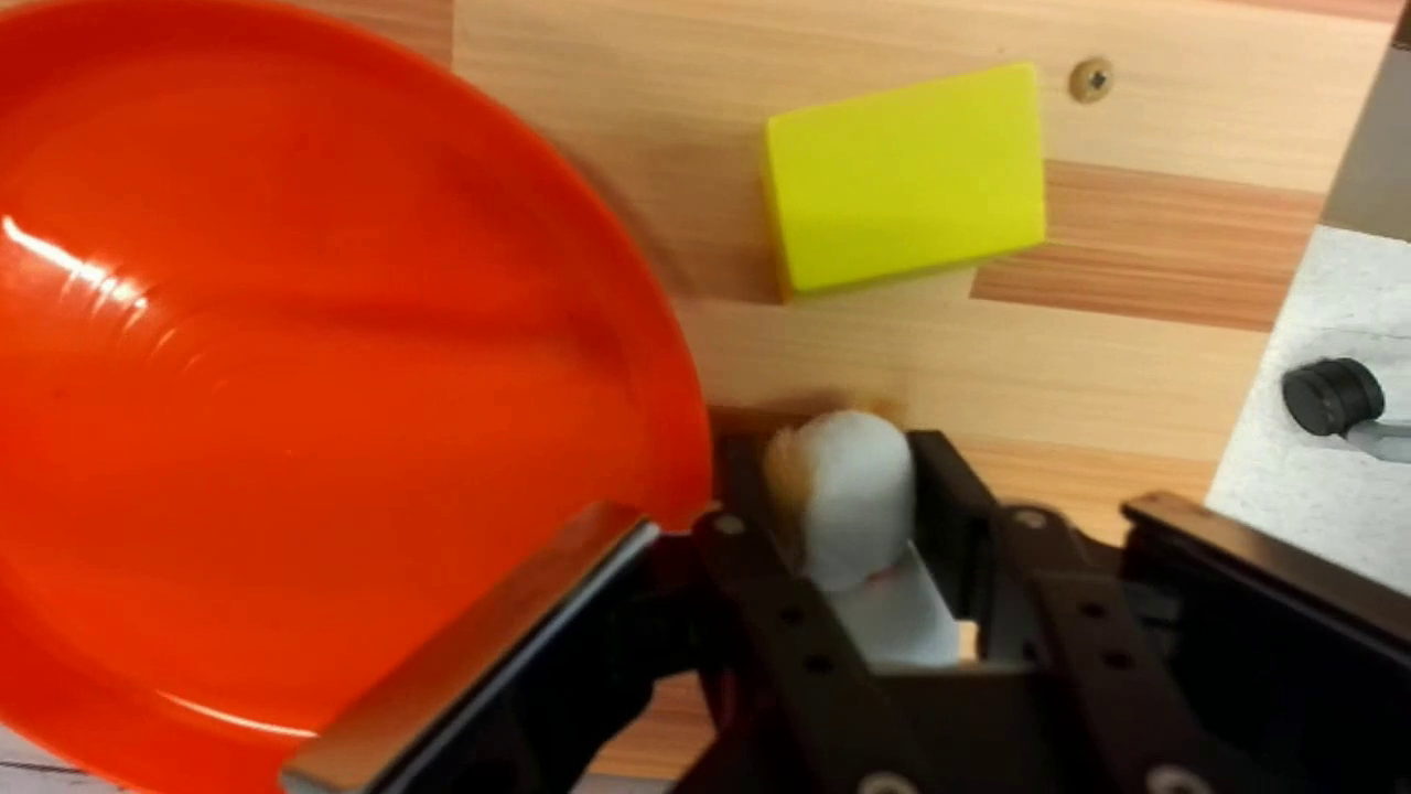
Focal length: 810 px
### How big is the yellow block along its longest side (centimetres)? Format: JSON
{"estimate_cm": 4.3}

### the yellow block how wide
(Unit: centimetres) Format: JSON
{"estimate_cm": 3.0}

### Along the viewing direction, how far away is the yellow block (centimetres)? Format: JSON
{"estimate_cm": 12.7}

